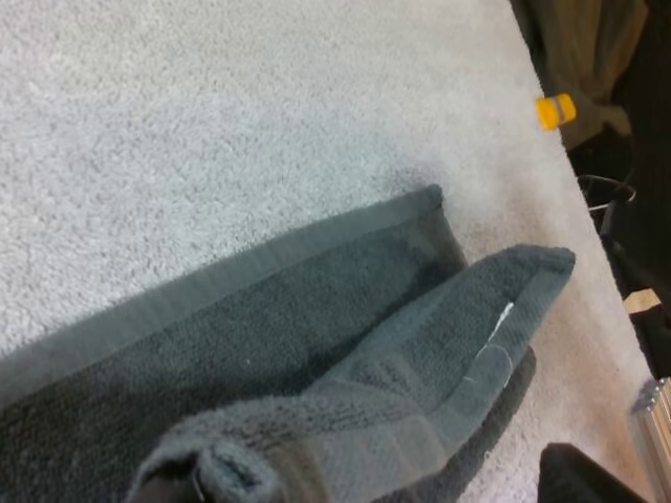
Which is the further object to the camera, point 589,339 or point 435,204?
point 589,339

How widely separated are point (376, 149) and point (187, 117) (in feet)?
0.38

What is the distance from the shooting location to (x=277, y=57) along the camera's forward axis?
27.3 centimetres

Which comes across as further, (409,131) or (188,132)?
(409,131)

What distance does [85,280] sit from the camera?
0.582 ft

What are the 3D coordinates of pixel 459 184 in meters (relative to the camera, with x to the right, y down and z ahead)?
(0.065, -0.045, 0.371)

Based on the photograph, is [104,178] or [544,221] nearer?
[104,178]

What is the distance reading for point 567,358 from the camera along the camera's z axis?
0.42 meters

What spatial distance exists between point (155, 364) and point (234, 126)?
0.10 meters

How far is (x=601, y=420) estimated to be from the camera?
0.43m

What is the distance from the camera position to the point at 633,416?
48.2cm

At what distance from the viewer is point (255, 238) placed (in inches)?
9.14

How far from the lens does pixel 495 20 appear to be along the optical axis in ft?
1.61

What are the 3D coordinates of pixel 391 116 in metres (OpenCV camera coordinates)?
(0.023, -0.076, 0.334)

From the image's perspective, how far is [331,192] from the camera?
275 millimetres

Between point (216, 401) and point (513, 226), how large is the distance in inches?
10.50

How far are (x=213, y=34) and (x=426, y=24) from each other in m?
0.19

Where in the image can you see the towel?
[420,366]
